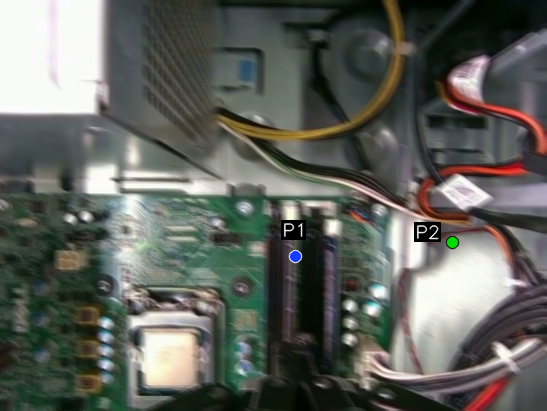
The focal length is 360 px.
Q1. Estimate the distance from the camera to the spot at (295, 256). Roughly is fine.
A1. Close to 191 mm.

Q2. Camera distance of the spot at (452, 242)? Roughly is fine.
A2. The camera is 213 mm from the spot at (452, 242).

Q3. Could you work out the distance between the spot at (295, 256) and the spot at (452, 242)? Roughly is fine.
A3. approx 97 mm

